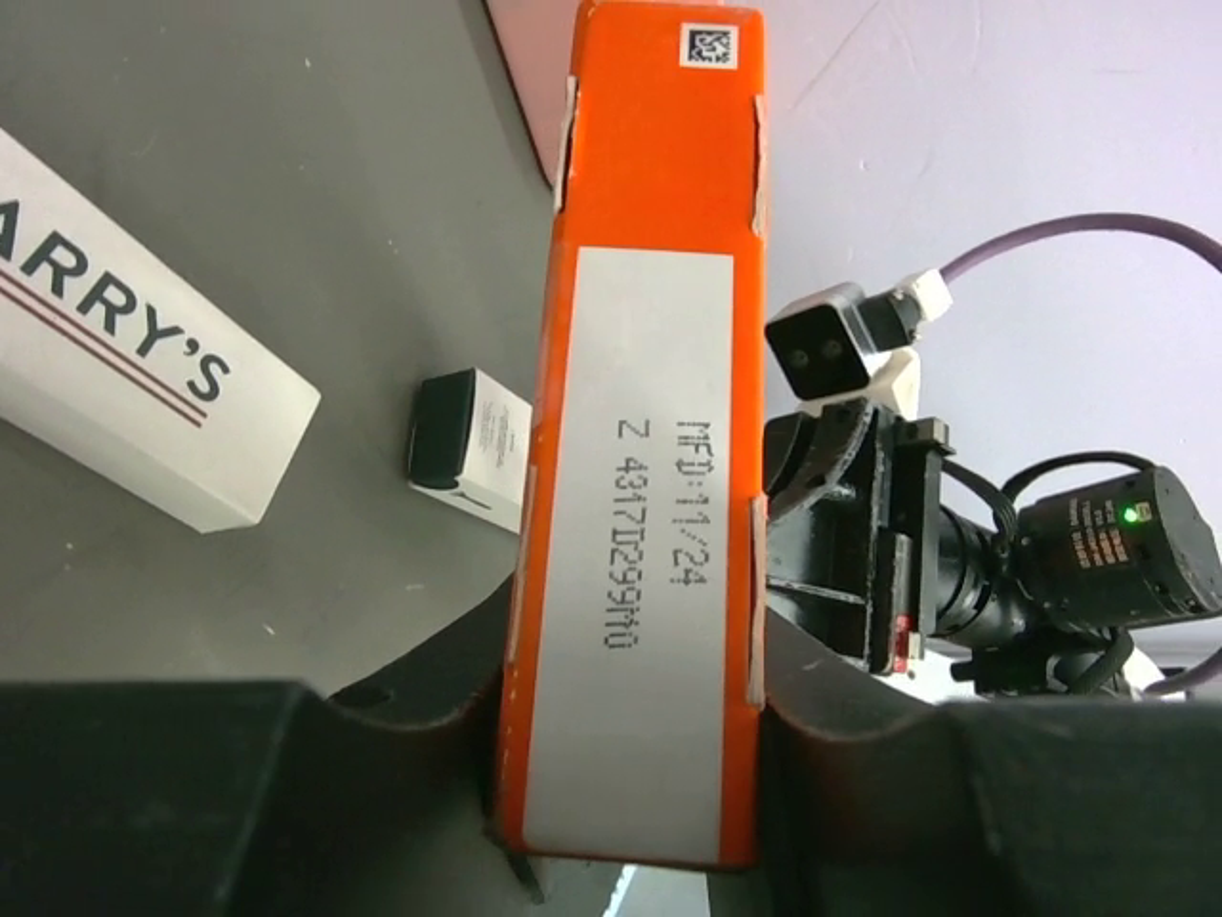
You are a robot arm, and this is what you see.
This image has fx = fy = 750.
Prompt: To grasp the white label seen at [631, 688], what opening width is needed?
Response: In reality, the white label seen at [631, 688] is 1.8 centimetres wide.

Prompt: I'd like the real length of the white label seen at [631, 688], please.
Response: The estimate for the length of the white label seen at [631, 688] is 6.4 centimetres.

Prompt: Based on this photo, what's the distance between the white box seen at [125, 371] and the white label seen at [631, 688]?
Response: From the white box seen at [125, 371] to the white label seen at [631, 688] it is 21.1 centimetres.

